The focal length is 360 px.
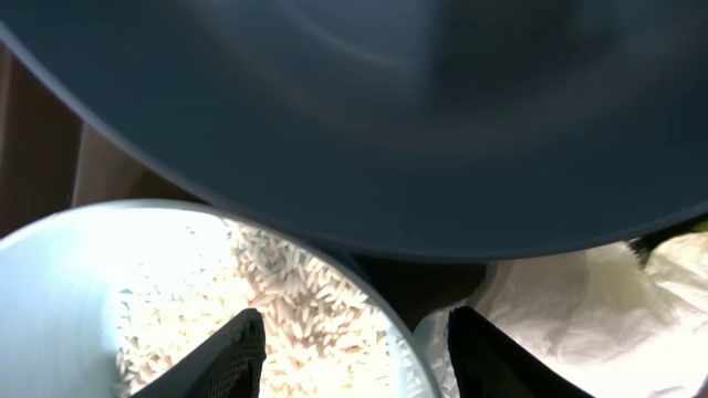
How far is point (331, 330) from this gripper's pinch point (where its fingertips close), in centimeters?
1.9

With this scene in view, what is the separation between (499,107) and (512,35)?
0.022 meters

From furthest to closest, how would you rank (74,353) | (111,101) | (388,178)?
1. (74,353)
2. (388,178)
3. (111,101)

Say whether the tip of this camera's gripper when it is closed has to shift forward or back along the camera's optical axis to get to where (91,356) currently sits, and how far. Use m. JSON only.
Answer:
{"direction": "forward", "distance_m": 0.019}

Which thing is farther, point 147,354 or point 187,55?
point 147,354

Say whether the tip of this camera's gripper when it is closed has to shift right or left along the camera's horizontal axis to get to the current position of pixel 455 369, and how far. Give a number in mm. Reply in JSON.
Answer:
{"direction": "right", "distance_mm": 26}

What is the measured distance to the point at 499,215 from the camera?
0.242ft

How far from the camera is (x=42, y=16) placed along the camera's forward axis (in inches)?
2.48

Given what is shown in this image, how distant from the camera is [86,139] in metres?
0.113

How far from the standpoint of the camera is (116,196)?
11.6cm

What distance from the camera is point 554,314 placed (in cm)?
10.3

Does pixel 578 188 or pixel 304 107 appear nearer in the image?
pixel 578 188

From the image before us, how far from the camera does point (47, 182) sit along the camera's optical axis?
115 mm

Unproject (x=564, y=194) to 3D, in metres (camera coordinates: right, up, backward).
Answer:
(0.044, 0.001, -0.075)

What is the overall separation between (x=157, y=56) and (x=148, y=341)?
0.091m

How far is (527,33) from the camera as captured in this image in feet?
0.332

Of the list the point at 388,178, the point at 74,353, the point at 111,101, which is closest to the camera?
the point at 111,101

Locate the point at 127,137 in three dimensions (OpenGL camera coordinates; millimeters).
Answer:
(-39, 11, -61)

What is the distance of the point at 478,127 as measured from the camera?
0.098m

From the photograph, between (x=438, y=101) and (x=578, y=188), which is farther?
(x=438, y=101)

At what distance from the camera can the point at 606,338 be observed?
4.01 inches

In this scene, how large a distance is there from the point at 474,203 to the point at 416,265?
0.045m

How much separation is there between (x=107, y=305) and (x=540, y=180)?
13.3 centimetres

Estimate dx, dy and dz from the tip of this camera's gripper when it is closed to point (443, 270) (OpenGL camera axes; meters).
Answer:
(0.029, 0.011, -0.021)

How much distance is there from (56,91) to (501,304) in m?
0.115

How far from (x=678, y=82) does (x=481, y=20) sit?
5.0cm

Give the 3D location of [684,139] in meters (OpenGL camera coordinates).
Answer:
(0.069, 0.013, -0.075)
